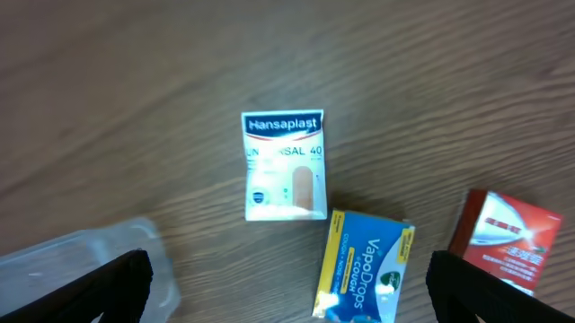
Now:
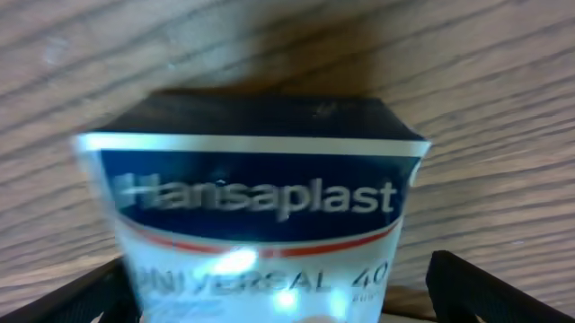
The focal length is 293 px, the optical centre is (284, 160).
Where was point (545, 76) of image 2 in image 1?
[375, 101]
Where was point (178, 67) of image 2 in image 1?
[258, 107]
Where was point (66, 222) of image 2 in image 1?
[212, 167]
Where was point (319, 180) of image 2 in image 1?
[296, 119]
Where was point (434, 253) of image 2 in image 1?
on the gripper
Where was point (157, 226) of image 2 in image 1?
[256, 134]
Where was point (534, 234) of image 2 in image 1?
[398, 163]
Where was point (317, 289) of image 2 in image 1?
[300, 153]
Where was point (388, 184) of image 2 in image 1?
[314, 119]
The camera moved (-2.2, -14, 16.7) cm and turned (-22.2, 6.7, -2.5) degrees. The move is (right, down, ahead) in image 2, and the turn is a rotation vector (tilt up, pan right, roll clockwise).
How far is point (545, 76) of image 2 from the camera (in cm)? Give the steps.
In image 1: (375, 101)
Lens distortion: small
With the camera's turn undone = (375, 101) rotated by (22.2, -6.7, 2.5) degrees = (356, -26)
Parallax in x = 356 - 545 = -189 px
Pixels from centre = 356 - 284 = 72 px
Depth = (focal length * move right - pixels from centre * move ahead) / parallax = (293 * (-2.2) - 72 * 16.7) / (-189) = (-644.6 - 1202.4) / (-189) = -1847 / (-189) = 9.8 cm
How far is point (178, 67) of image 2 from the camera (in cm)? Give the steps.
In image 1: (258, 107)
Lens distortion: small
With the camera's turn undone = (258, 107) rotated by (22.2, -6.7, 2.5) degrees = (221, -31)
Parallax in y = -31 - 67 = -98 px
Pixels from centre = -31 - 160 = -191 px
Depth = (focal length * move down - pixels from centre * move ahead) / parallax = (293 * (-14) - (-191) * 16.7) / (-98) = (-4102 - (-3189.7)) / (-98) = -912.3 / (-98) = 9.3 cm
